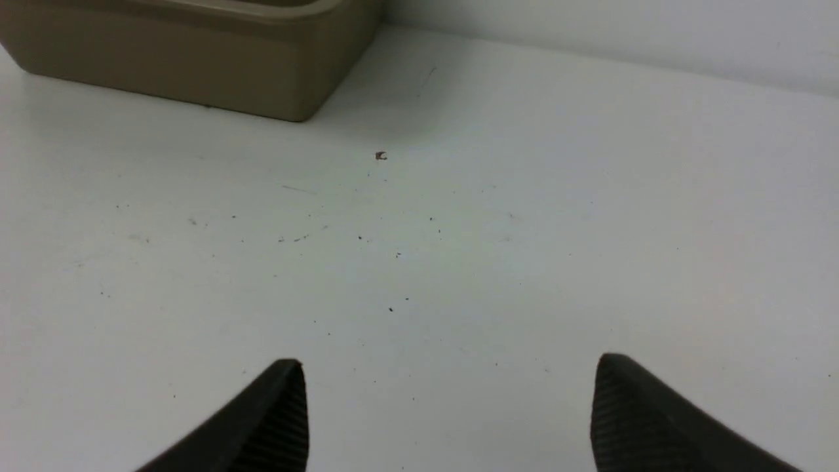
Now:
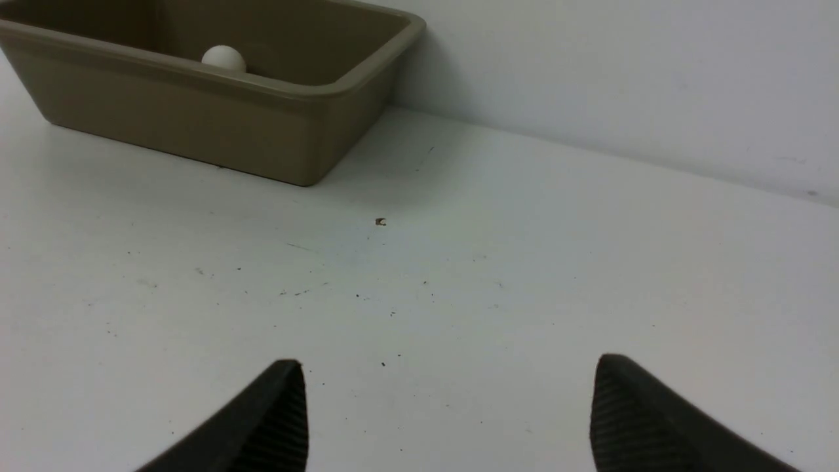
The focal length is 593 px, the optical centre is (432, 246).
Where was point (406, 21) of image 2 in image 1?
out of view
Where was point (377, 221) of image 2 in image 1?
[377, 156]
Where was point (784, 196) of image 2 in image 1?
[819, 95]
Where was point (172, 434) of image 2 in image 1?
[173, 396]
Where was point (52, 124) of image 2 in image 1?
[30, 74]
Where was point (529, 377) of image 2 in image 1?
[544, 313]
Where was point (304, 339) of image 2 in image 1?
[305, 291]
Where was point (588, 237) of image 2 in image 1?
[605, 157]
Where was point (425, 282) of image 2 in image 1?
[430, 218]
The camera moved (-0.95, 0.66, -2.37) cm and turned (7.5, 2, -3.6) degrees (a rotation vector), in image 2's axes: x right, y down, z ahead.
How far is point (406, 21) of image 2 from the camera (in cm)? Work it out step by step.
Same point in image 1: out of view, so can't triangulate
Estimated depth ~ 54.2 cm
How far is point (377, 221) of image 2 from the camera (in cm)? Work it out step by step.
Same point in image 1: (377, 156)
Lens distortion: small
Without the rotation = (377, 156) rotated by (-7.5, -2, 3.6) degrees = (360, 230)
Parallax in x = 360 - 377 = -17 px
Pixels from centre = 360 - 432 = -72 px
Depth = (focal length * move right - pixels from centre * move ahead) / parallax = (593 * (-0.95) - (-72) * (-2.37)) / (-17) = (-563.35 - 170.64) / (-17) = -733.99 / (-17) = 43.2 cm
